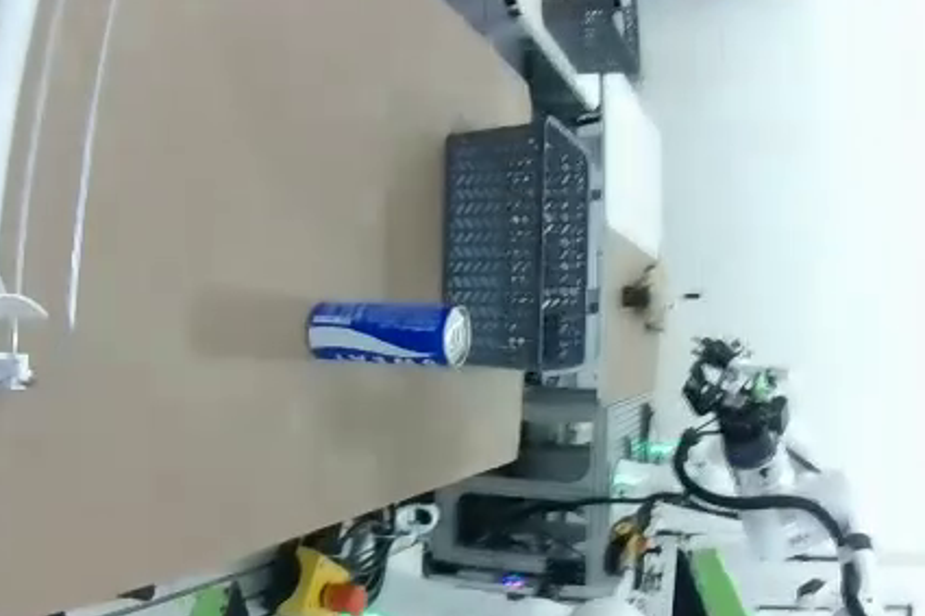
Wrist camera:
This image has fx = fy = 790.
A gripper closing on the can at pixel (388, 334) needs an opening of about 2 inches.
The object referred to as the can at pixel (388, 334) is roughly 5 inches long.
